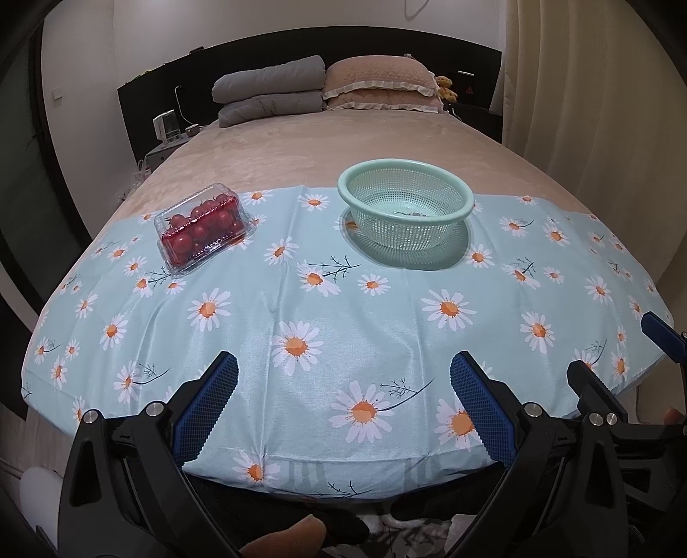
### Does the gap between the lens and the spot at pixel (357, 240) exceed 0.51 meters?
Nope.

### Identify the one closer to the camera: the mint green plastic colander basket seen at (406, 189) or the kettle seen at (165, 129).
mint green plastic colander basket

### The spot at pixel (443, 277) — depth in metres? Digits only.
0.348

### is the spot at pixel (501, 221) more distant from the lens than the daisy-print cloth seen at (344, 309)
Yep.

### what is distance between the mint green plastic colander basket seen at (406, 189) and the daisy-print cloth seen at (344, 309)
I need it in metres. Digits only.
0.293

### camera to the spot at pixel (316, 217) longer than camera to the spot at pixel (469, 303)?
Yep.

### How far is the spot at pixel (215, 475) from where the picture was taken in metres? Digits only.
0.194

### please estimate depth for the spot at pixel (337, 329)
I need it in metres. Digits only.
0.291

